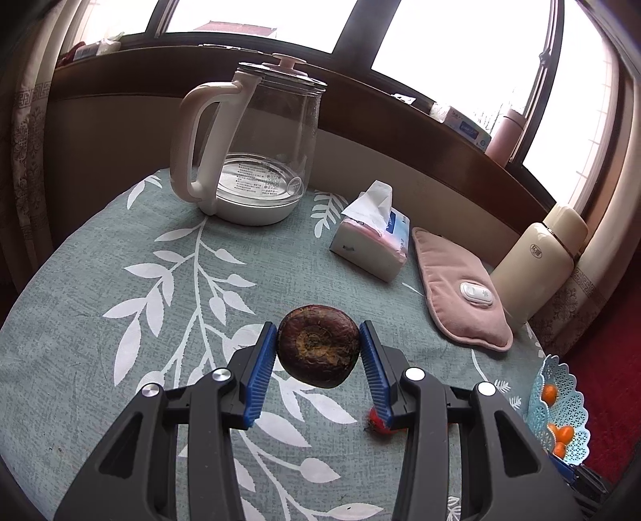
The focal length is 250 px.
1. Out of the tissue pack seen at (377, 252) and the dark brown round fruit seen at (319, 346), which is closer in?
dark brown round fruit
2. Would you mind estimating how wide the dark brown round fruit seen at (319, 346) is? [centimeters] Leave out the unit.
3.9
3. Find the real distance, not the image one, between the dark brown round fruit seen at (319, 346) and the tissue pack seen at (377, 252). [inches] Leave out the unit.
7.9
